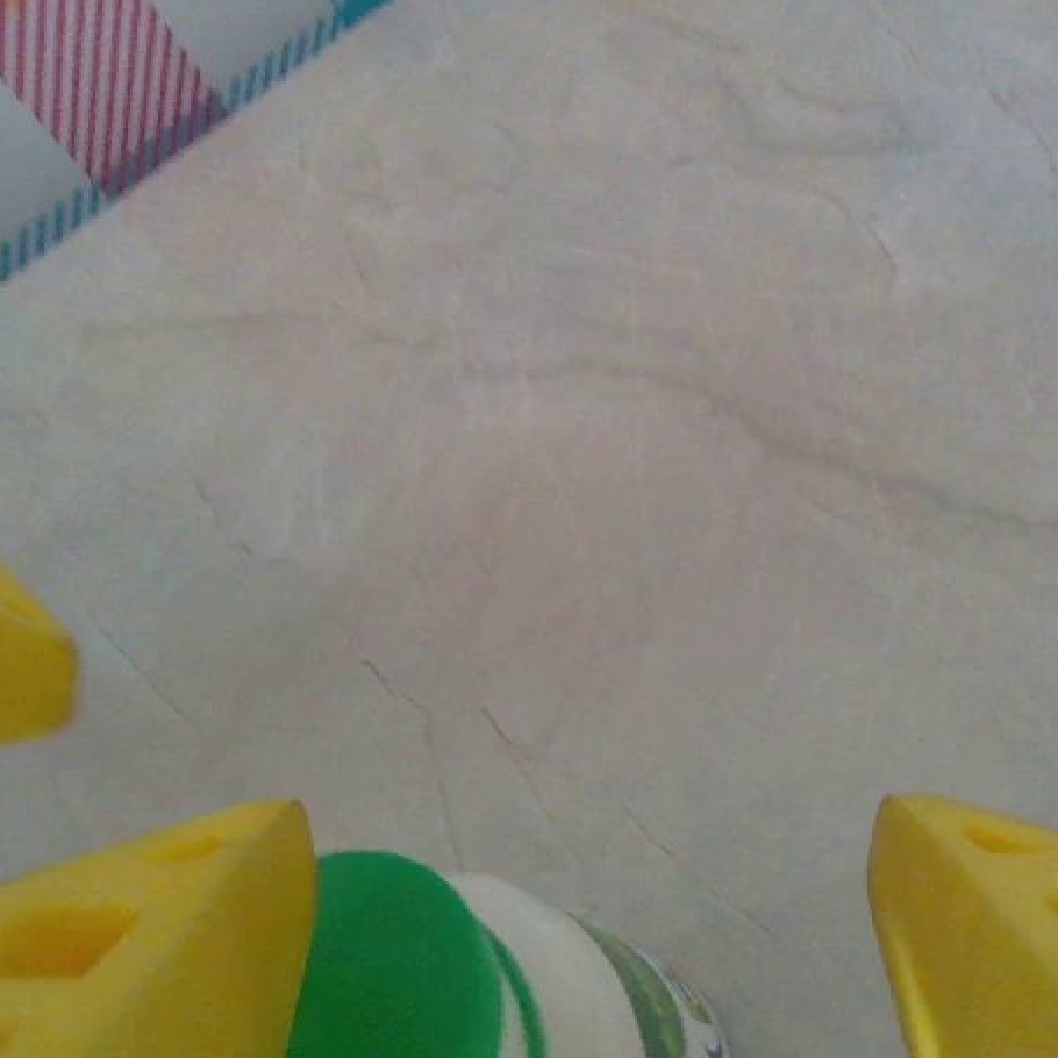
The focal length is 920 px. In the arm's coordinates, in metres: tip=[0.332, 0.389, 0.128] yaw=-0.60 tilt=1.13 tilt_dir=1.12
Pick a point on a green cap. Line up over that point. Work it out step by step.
Green cap: pixel (401, 970)
Where the gripper would land: (756, 1008)
Offset right in the picture: about -0.021 m
Offset up in the picture: about -0.010 m, ignoring height (the point only appears above the landing spot because of the viewpoint)
Picture right, in the arm's axes = (cos(yaw), sin(yaw)) = (cos(-0.60), sin(-0.60)) = (0.825, -0.565)
Picture up, in the arm's axes = (-sin(yaw), cos(yaw)) = (0.565, 0.825)
Move = offset right * picture right + offset up * picture up = -0.021 * (0.825, -0.565) + (-0.010) * (0.565, 0.825) = (-0.023, 0.004) m
Target = tip + move = (0.332, 0.389) + (-0.023, 0.004) = (0.309, 0.393) m
Length of the move = sqrt((-0.023)^2 + 0.004^2) = 0.023 m
Already lined up (within 0.02 m)? 0.023 >= 0.02, so no
